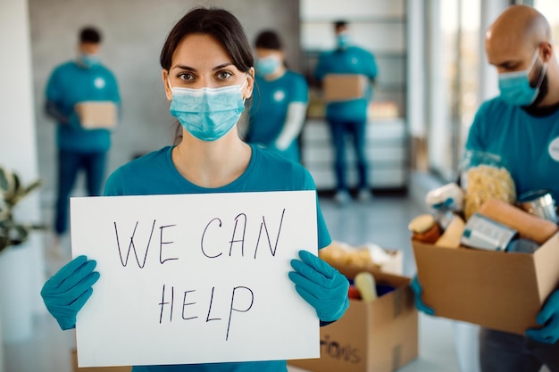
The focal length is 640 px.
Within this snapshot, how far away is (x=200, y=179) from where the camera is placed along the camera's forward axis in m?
1.38

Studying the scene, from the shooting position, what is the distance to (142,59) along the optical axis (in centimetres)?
693

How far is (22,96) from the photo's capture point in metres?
3.32

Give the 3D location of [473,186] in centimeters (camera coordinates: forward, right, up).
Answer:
(210, 64, 0)

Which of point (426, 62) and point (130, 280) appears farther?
point (426, 62)

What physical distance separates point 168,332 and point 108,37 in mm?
6061

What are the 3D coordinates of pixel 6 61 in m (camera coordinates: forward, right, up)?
(3.26, -1.39, 0.64)

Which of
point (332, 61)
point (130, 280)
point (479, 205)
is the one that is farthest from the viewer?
point (332, 61)

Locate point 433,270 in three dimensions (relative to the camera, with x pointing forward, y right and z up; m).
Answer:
(2.10, 0.51, -0.28)

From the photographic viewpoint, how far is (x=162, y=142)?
24.0ft

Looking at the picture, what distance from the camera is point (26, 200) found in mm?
3330

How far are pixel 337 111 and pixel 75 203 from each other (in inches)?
199

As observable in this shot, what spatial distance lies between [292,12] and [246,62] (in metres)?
5.91

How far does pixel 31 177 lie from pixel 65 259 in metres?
1.35

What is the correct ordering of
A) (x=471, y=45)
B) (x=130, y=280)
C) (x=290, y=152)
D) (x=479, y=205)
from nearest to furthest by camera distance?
(x=130, y=280)
(x=479, y=205)
(x=290, y=152)
(x=471, y=45)

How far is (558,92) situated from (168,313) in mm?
1482

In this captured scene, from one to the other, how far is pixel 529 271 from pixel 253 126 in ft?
8.44

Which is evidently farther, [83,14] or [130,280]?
[83,14]

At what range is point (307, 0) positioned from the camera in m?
6.70

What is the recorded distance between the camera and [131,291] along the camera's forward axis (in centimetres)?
131

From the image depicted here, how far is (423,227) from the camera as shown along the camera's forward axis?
6.98ft

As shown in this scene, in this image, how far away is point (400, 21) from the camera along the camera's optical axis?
22.5 ft
